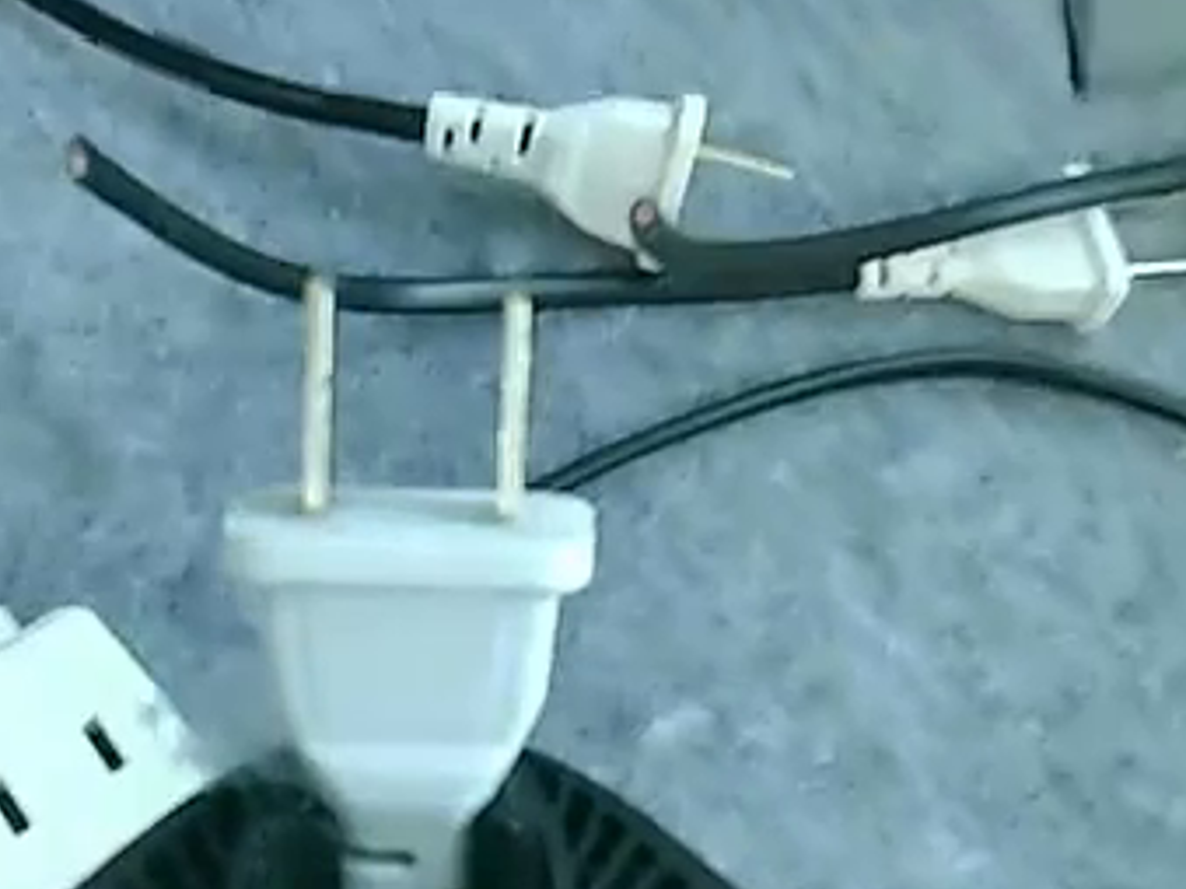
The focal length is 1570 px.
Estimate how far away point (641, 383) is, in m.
0.229
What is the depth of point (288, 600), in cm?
11.7
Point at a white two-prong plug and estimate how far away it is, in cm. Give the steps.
Pixel: (1054, 267)
Opposite edges: (1016, 225), (1037, 321)
Span in pixels = √((1037 − 1016)² + (321 − 225)²) = 98 px
Physical span ≈ 1.5 cm
Depth = focal length × physical span / span in pixels = 1570 × 1.5 / 98 = 24.0 cm
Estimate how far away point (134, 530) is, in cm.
20.9
